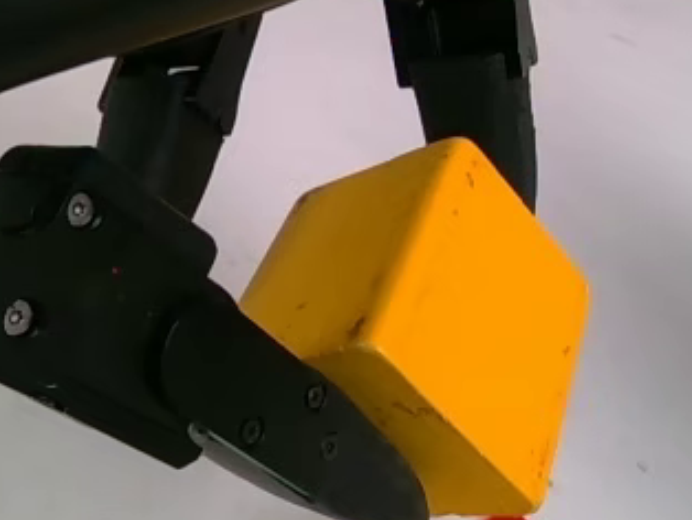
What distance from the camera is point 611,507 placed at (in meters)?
0.245

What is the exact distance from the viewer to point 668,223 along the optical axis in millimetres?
312

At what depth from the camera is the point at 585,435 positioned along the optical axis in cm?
25.8

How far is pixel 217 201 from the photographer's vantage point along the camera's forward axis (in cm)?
29.9

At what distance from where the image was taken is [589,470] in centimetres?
25.1

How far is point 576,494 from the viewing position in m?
0.246

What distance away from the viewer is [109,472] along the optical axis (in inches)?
9.13

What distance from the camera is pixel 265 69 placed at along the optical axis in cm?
34.2

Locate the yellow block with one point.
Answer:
(435, 320)
